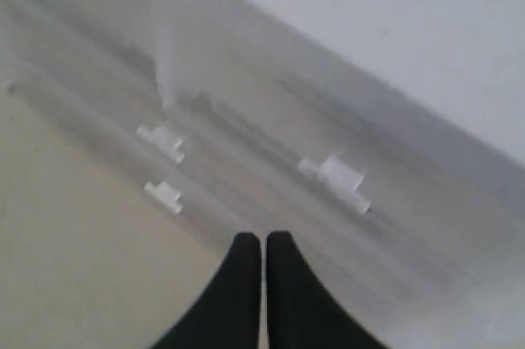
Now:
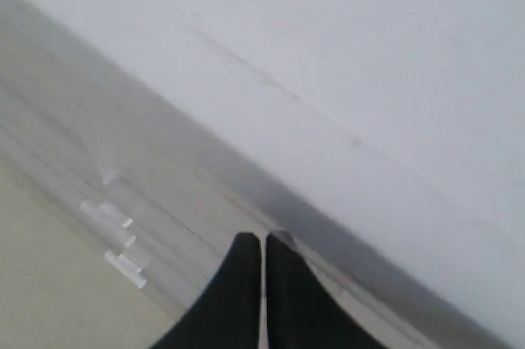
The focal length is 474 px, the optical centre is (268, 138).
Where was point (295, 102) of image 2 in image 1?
[344, 4]
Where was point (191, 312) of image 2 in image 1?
on the gripper
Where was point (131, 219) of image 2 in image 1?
[183, 140]
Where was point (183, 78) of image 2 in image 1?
out of view
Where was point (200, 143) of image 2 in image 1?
[275, 32]
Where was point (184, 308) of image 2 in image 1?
[211, 240]
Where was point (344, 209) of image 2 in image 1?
[382, 71]
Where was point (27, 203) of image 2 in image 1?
[69, 148]
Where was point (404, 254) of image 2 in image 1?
[423, 100]
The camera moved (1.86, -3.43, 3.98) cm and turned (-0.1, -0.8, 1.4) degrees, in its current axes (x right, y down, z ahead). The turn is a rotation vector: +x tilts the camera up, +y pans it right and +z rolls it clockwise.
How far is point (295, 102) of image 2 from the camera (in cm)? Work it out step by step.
Same point in image 1: (344, 4)
Lens distortion: small
Corrected for the turn = (344, 4) rotated by (0.1, 0.8, -1.4) degrees = (348, 1)
Parallax in y = 1 - 102 = -101 px
Pixels from centre = 1 - 138 = -137 px
Depth = (focal length * move down - pixels from centre * move ahead) / parallax = (474 * (-3.43) - (-137) * 3.98) / (-101) = (-1625.82 - (-545.26)) / (-101) = -1080.56 / (-101) = 10.7 cm
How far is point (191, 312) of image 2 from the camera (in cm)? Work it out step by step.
Same point in image 1: it moves with the camera, so can't triangulate
Depth by eye ≈ 8.0 cm
